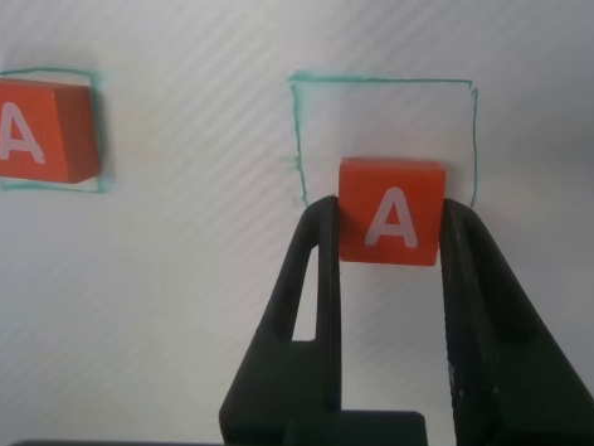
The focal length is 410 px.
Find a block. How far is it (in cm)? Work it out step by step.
Location: (30, 119)
Edge pixels: (30, 81), (30, 179)
Apparent size = 179 - 81 = 98 px
Physical size ≈ 3.0 cm
Distance from the camera = focal length · physical size / apparent size = 410 · 3.0 / 98 = 12.6 cm
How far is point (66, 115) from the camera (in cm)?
12.2
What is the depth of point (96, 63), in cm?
12.9
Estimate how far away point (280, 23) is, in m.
0.121
